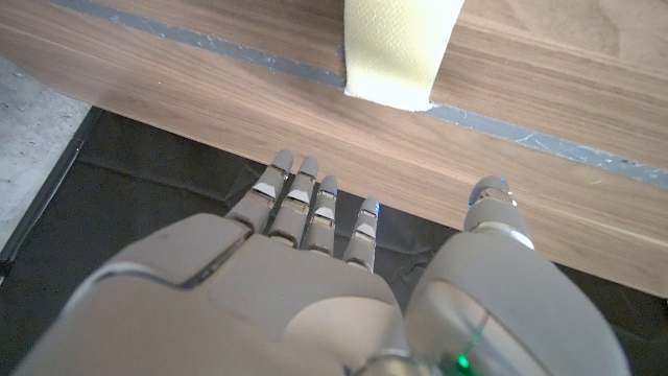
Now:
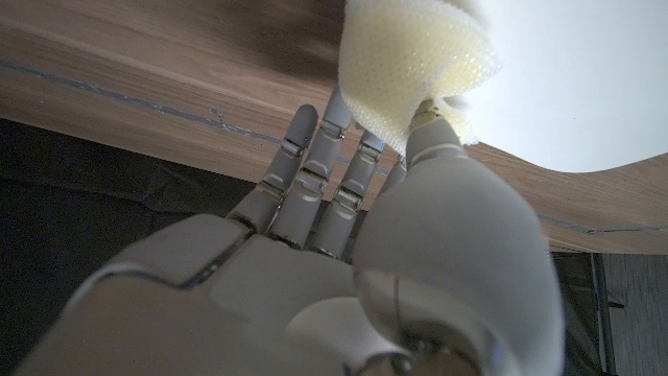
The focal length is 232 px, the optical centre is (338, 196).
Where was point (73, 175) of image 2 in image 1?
[170, 171]
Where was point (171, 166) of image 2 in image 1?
[256, 167]
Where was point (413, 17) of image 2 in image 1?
out of view
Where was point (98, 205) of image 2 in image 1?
[186, 201]
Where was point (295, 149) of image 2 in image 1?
moved
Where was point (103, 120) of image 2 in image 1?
[208, 102]
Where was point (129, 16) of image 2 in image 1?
out of view
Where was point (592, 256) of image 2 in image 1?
out of view
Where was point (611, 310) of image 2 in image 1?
out of view
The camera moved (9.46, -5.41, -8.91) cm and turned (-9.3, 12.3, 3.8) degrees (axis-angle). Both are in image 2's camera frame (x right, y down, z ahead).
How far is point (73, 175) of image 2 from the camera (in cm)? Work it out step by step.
In image 1: (170, 171)
Lens distortion: small
Without the rotation = (170, 171) rotated by (9.3, -12.3, -3.8) degrees = (68, 138)
Parallax in y = 138 - 175 = -37 px
Pixels from centre = 138 - 196 = -58 px
Depth = (focal length * move down - pixels from centre * move ahead) / parallax = (232 * (-5.41) - (-58) * (-8.91)) / (-37) = (-1255.12 - 516.78) / (-37) = -1771.9 / (-37) = 47.9 cm
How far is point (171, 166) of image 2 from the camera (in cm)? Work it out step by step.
In image 1: (256, 167)
Lens distortion: small
Without the rotation = (256, 167) rotated by (9.3, -12.3, -3.8) degrees = (187, 130)
Parallax in y = 130 - 166 = -36 px
Pixels from centre = 130 - 196 = -66 px
Depth = (focal length * move down - pixels from centre * move ahead) / parallax = (232 * (-5.41) - (-66) * (-8.91)) / (-36) = (-1255.12 - 588.06) / (-36) = -1843.18 / (-36) = 51.2 cm
